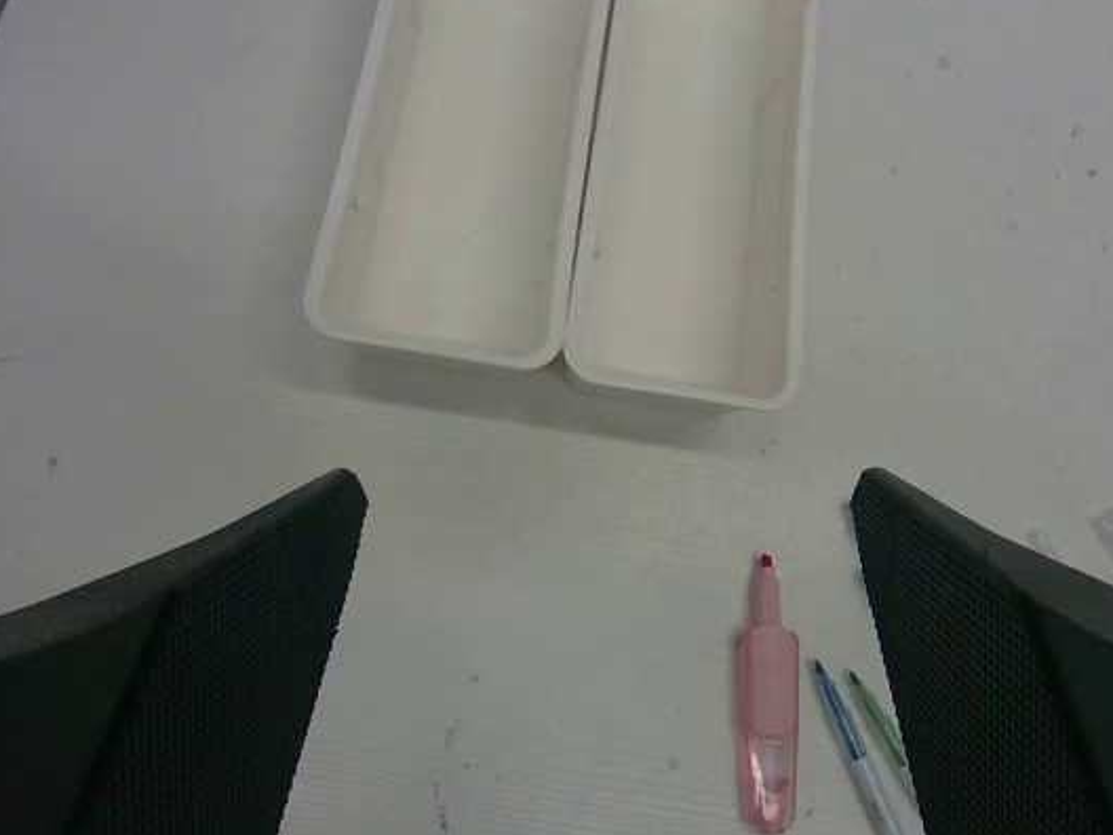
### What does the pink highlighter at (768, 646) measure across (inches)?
1.0 in

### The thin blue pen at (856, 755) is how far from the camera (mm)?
363 mm

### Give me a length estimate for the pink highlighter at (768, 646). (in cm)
11.6 cm

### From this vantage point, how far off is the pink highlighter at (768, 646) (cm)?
35.9 cm

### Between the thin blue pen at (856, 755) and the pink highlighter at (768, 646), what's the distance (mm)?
65 mm

